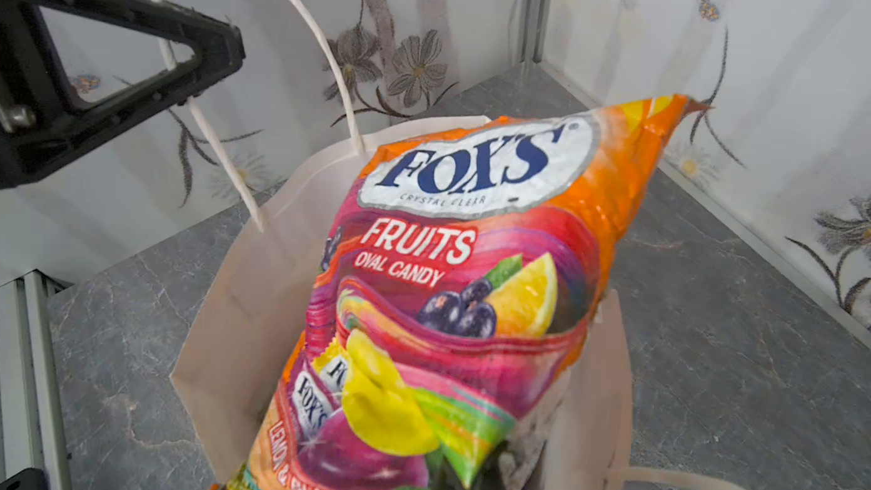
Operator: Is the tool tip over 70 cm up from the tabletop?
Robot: No
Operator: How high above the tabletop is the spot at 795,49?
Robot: 17.3 cm
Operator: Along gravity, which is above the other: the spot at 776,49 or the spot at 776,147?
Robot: The spot at 776,49
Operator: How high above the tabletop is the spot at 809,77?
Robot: 15.8 cm
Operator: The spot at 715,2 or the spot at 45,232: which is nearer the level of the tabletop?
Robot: The spot at 45,232
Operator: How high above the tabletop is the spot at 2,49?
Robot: 35.4 cm
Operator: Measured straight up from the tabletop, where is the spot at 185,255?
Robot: 0.0 cm
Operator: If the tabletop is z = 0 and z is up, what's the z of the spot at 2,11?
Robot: 36.2 cm
